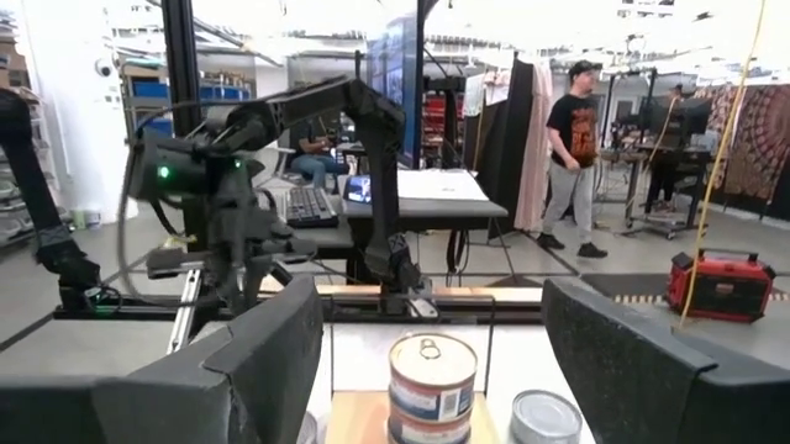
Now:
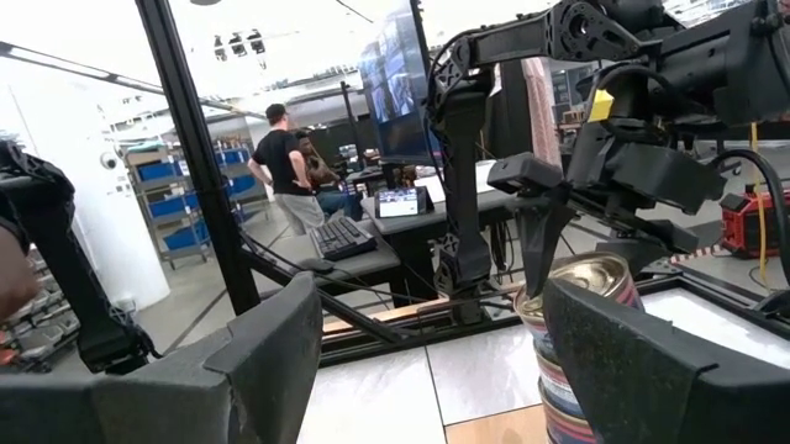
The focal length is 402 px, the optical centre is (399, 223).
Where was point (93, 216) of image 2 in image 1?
[75, 118]
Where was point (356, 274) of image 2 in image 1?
[312, 246]
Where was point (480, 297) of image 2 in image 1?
[406, 295]
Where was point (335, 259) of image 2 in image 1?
[296, 227]
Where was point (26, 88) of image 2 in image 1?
out of view
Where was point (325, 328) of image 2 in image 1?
[268, 288]
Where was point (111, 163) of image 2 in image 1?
[106, 71]
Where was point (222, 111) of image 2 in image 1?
[232, 45]
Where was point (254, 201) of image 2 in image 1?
hidden
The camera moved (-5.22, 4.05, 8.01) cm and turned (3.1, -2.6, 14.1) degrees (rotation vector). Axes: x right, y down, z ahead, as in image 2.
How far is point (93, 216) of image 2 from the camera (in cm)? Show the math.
Match in image 1: (75, 118)
Lens distortion: small
With the camera's turn undone = (75, 118) rotated by (-3.1, 2.6, -14.1) degrees = (94, 220)
Parallax in y = 220 - 216 = 4 px, too small to triangulate
Estimated depth ~ 344.1 cm
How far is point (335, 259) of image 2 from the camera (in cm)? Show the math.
Match in image 1: (296, 227)
Lens distortion: small
With the camera's turn undone = (296, 227) rotated by (-3.1, 2.6, -14.1) degrees = (321, 271)
Parallax in x = 321 - 335 = -14 px
Pixels from centre = 321 - 399 = -78 px
Depth = (focal length * move right - pixels from centre * move ahead) / parallax = (402 * (-5.22) - (-78) * 8.01) / (-14) = (-2098.44 - (-624.78)) / (-14) = -1473.66 / (-14) = 105.3 cm
